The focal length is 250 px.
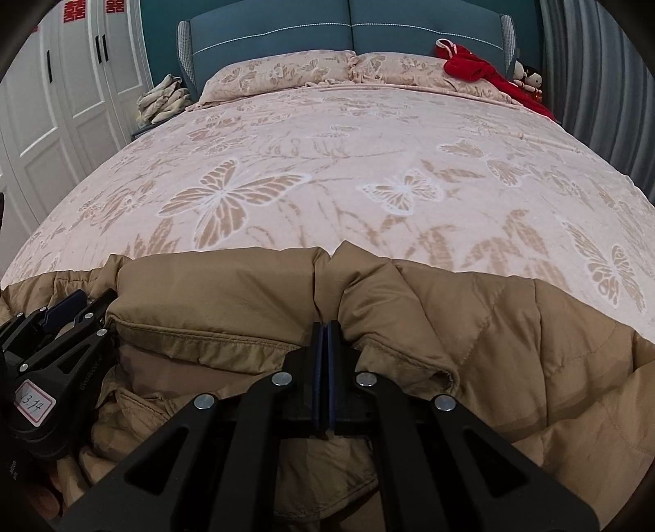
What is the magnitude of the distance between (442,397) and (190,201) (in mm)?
257

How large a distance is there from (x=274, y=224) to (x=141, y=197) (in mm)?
226

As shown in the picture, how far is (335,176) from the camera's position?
0.220 m

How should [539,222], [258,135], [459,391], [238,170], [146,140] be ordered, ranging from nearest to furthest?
[459,391] < [539,222] < [238,170] < [258,135] < [146,140]

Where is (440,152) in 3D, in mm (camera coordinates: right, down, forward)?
(133, -134, 255)

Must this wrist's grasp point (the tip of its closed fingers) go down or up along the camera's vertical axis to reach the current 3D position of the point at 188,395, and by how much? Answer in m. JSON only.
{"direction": "down", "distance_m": 0.021}

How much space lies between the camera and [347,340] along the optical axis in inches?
3.99

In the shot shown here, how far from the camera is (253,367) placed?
104mm

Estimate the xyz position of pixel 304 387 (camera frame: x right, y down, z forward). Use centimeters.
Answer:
(-0.7, 3.8, 7.2)

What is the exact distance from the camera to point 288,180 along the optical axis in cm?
22.4

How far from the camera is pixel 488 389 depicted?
0.242 feet

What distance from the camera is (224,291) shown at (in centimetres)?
10.9

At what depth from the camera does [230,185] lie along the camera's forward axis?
0.761 feet

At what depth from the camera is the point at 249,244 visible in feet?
0.541

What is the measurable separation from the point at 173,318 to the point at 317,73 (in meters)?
0.991

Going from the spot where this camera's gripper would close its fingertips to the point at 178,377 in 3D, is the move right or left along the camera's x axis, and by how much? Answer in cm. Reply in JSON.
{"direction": "left", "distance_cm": 7.3}

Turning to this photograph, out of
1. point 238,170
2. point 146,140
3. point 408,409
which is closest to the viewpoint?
point 408,409

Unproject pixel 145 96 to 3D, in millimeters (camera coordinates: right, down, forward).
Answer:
(-1128, -1049, 983)

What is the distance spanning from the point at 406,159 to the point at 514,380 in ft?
0.756

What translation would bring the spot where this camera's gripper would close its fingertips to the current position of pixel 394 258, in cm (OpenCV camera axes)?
(3.8, -4.1, 1.5)

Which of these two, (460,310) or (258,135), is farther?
(258,135)

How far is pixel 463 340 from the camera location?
0.086 meters

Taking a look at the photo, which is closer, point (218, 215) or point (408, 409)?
point (408, 409)

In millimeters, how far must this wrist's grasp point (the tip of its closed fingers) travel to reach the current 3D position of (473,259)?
98

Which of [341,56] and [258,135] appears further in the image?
[341,56]

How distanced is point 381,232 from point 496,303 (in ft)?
0.290
